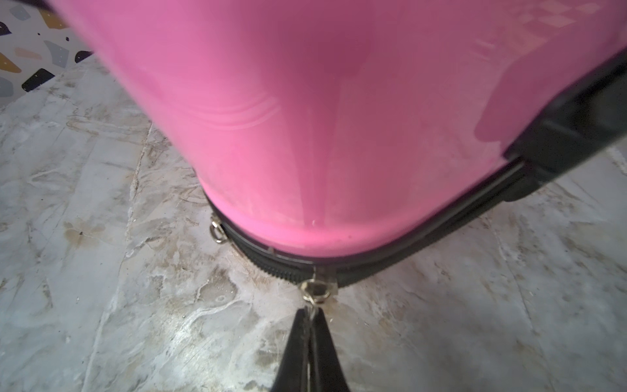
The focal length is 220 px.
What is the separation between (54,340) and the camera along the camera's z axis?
0.199 meters

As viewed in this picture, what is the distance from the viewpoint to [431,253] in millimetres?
193

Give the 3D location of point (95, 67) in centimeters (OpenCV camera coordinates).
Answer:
(-39.7, -22.0, 40.9)

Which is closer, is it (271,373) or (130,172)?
(271,373)

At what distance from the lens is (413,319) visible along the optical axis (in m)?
0.173

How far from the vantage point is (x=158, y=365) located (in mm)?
180

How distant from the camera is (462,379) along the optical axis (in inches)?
6.04

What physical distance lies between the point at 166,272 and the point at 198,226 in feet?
0.158

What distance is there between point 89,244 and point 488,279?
39.0 cm

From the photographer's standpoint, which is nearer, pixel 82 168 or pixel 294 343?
pixel 294 343

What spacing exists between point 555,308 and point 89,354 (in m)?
0.380

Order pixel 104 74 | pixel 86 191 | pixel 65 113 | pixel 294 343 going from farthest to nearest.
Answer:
pixel 104 74 > pixel 65 113 > pixel 86 191 > pixel 294 343

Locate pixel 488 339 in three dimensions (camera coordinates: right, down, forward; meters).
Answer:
(0.132, 0.099, 0.161)

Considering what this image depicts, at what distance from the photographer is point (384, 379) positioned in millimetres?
158

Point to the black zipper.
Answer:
(271,263)

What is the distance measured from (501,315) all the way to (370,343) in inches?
3.99

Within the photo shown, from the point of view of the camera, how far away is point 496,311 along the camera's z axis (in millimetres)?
168

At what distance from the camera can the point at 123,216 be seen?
249mm
